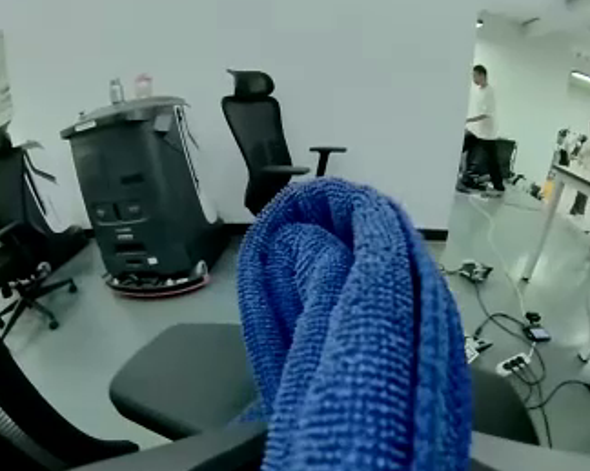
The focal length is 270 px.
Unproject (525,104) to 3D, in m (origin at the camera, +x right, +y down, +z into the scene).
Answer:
(3.710, -2.389, 3.532)

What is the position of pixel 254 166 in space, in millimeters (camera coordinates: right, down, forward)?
(-220, -371, 1486)

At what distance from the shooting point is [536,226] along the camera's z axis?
7.034 ft

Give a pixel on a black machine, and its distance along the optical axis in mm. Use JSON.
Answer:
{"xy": [133, 200], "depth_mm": 1339}

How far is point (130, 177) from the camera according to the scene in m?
1.298

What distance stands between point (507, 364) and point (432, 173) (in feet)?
4.395

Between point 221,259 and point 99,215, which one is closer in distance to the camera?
point 99,215

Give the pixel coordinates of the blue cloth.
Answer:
(363,373)

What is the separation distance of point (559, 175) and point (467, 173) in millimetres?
2547

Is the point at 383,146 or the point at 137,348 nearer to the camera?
the point at 137,348

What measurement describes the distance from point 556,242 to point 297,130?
2.434 metres

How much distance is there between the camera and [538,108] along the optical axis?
3.493m

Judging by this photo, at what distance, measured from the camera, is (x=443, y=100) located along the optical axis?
1561 millimetres

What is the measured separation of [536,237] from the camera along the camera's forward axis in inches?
76.16

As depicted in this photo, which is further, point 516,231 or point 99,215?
point 516,231

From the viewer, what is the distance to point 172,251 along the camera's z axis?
1472 millimetres

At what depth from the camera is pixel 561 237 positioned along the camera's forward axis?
6.377 feet

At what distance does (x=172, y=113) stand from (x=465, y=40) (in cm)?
175.9

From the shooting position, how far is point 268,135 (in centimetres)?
164.5
